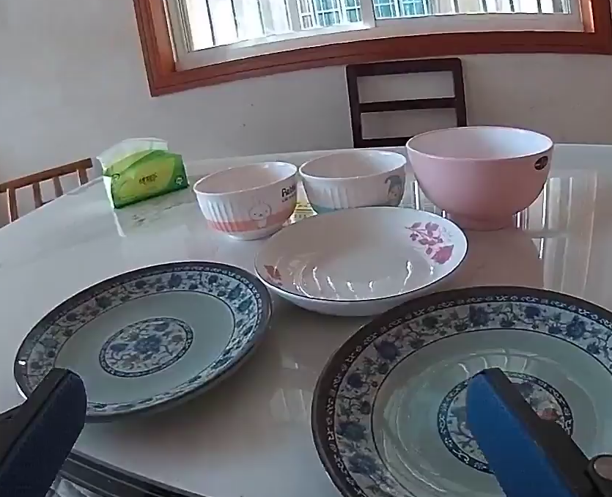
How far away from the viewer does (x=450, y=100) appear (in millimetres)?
1220

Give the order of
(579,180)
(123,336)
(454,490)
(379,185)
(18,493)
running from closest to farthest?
(18,493) < (454,490) < (123,336) < (379,185) < (579,180)

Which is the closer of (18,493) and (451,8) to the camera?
(18,493)

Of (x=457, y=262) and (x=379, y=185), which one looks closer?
(x=457, y=262)

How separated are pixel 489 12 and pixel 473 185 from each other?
1240 millimetres

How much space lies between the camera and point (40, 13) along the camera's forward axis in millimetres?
1403

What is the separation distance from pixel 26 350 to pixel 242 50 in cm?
135.9

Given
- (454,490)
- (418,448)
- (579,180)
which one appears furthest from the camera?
(579,180)

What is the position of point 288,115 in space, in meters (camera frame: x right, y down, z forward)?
(-0.052, -0.416, 1.374)

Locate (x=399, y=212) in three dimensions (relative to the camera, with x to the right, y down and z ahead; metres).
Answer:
(0.086, -0.032, 0.407)

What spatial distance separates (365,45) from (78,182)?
1174 millimetres

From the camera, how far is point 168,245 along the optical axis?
0.486m

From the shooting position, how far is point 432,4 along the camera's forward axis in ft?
4.283

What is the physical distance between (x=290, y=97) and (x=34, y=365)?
1239mm

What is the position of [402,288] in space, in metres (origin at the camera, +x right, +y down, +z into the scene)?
(0.071, 0.030, 0.329)

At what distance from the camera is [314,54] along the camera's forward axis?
1.276 meters

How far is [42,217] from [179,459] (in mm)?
660

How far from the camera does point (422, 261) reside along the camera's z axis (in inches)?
14.17

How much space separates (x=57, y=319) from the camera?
29.2 centimetres

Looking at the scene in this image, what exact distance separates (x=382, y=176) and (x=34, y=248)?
47.6 cm

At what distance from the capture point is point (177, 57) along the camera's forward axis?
149.1 cm

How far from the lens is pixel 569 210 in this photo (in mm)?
420
